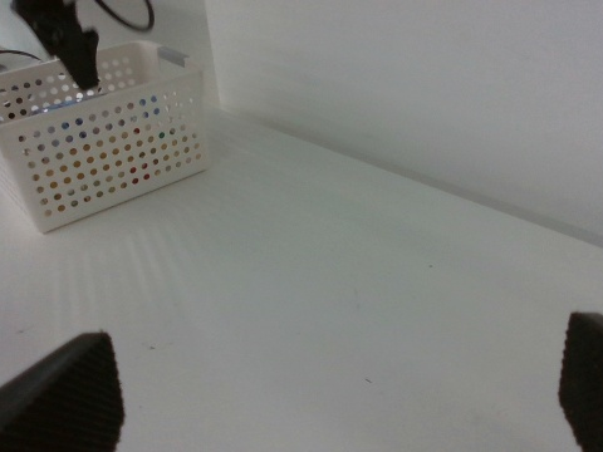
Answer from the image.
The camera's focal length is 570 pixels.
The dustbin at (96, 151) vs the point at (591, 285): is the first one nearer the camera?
no

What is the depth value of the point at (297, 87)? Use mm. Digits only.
844

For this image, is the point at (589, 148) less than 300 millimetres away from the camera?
no

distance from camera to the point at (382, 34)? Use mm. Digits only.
703

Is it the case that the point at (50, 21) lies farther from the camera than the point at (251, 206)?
no

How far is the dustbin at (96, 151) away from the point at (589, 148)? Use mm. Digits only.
550

